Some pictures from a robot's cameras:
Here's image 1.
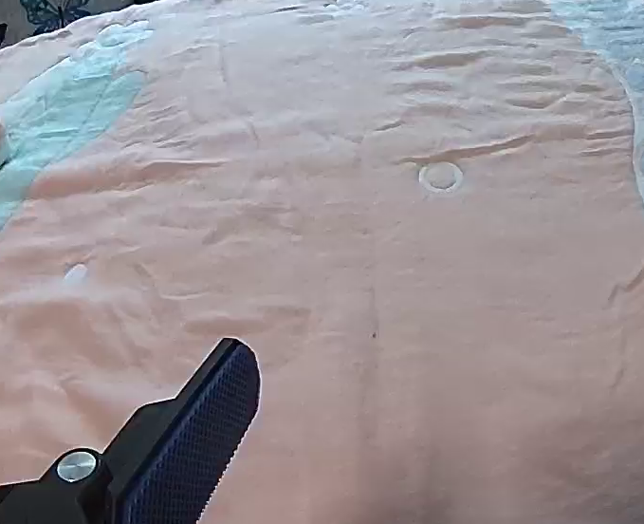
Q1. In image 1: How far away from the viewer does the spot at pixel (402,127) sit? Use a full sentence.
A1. The spot at pixel (402,127) is at a depth of 35.7 cm.

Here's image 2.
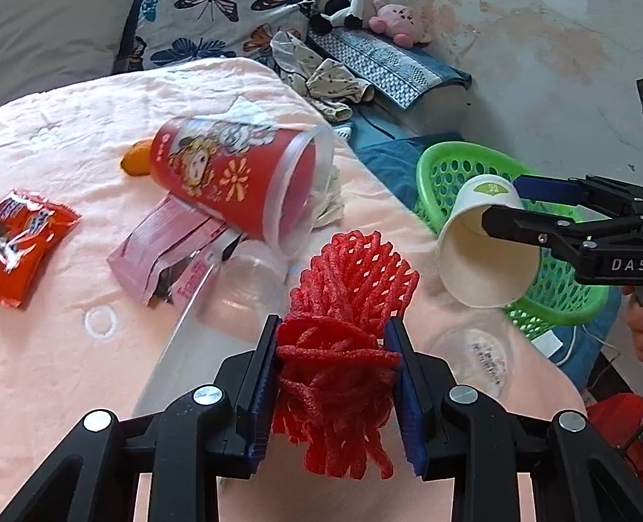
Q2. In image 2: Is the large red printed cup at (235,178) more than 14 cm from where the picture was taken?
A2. Yes.

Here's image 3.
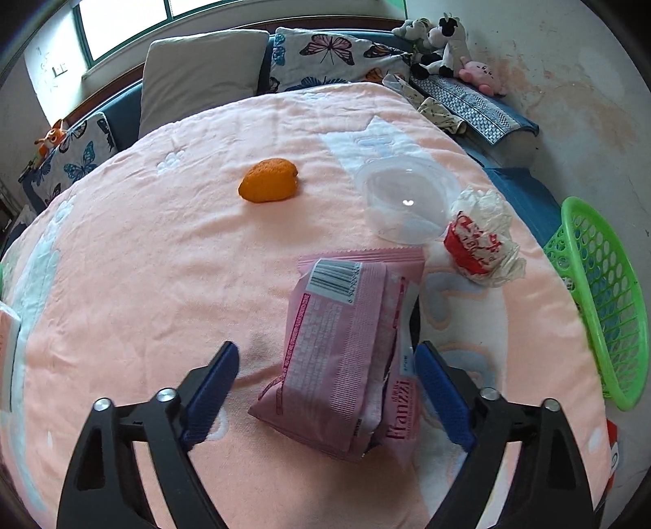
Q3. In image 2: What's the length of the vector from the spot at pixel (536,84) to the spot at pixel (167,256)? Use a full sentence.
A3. The distance separating the spot at pixel (536,84) and the spot at pixel (167,256) is roughly 104.4 cm.

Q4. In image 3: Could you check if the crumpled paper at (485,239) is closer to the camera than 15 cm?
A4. Yes.

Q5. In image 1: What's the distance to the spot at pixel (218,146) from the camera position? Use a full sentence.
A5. The spot at pixel (218,146) lies at roughly 38.7 cm from the camera.

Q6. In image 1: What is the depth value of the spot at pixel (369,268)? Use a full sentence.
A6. The picture puts the spot at pixel (369,268) at a depth of 28.5 cm.

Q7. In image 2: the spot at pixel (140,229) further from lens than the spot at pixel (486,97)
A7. No.

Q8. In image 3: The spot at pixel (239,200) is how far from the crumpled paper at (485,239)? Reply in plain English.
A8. Straight-line distance, the crumpled paper at (485,239) to the spot at pixel (239,200): 17.7 cm.

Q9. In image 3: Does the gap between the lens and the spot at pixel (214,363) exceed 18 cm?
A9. No.

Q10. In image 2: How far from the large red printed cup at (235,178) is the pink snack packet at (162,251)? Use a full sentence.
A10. The actual distance between the pink snack packet at (162,251) and the large red printed cup at (235,178) is close to 7.2 cm.

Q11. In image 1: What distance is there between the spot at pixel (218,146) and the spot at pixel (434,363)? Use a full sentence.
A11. The distance separating the spot at pixel (218,146) and the spot at pixel (434,363) is roughly 22.1 cm.

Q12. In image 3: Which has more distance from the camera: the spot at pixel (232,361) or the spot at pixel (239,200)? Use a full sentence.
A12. As for the spot at pixel (239,200) and the spot at pixel (232,361), the farther away is the spot at pixel (239,200).

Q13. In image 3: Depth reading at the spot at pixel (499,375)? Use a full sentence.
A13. The spot at pixel (499,375) lies at roughly 11.8 cm from the camera.

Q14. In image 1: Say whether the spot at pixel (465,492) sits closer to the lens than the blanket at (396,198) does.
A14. Yes.

